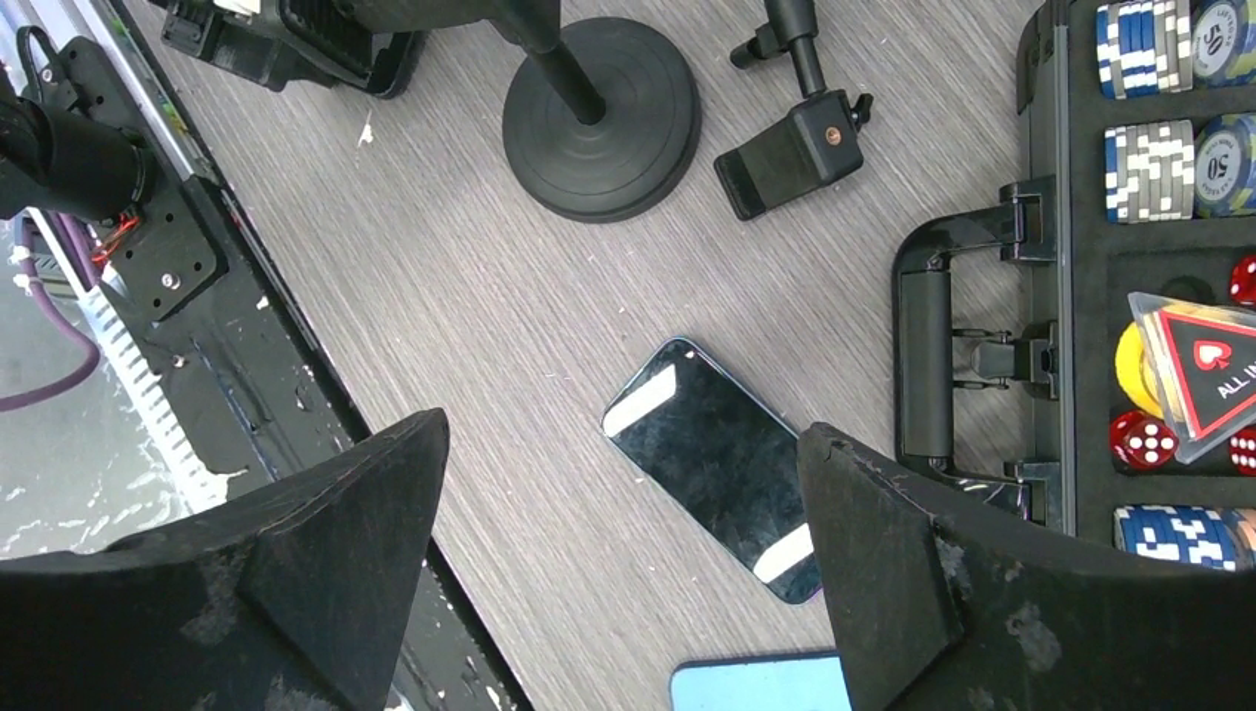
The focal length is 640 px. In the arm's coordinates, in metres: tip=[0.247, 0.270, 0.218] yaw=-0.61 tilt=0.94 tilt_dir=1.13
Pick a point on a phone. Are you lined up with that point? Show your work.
Phone: at (699, 436)
Where the gripper would land if it went straight down: (704, 404)
Offset right in the image ~ -0.002 m
Offset up in the image ~ -0.017 m
Image right, in the arm's axes = (cos(yaw), sin(yaw)) = (cos(-0.61), sin(-0.61)) = (0.820, -0.573)
Image up, in the arm's axes = (-sin(yaw), cos(yaw)) = (0.573, 0.820)
Move = offset right * image right + offset up * image up = -0.002 * (0.820, -0.573) + (-0.017) * (0.573, 0.820) = (-0.011, -0.013) m
New position = tip + move = (0.247, 0.270) + (-0.011, -0.013) = (0.236, 0.257) m
Distance to move = sqrt((-0.011)**2 + (-0.013)**2) = 0.017 m
Lined up (within 0.02 m)? 0.017 < 0.02, so yes
